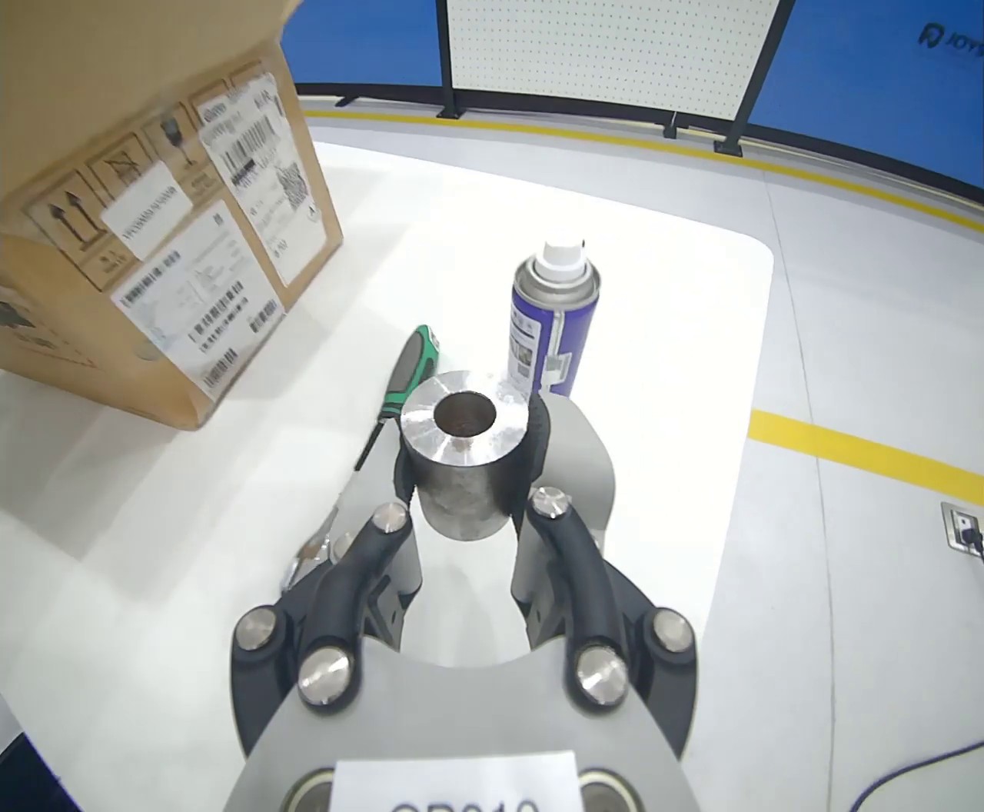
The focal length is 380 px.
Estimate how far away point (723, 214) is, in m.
1.454
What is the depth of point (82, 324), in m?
0.177
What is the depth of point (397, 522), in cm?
8.9
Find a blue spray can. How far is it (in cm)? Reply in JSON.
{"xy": [552, 323], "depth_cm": 18.4}
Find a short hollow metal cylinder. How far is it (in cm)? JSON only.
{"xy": [461, 484], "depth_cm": 10.2}
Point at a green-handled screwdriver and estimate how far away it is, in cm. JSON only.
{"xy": [407, 368], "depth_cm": 24.0}
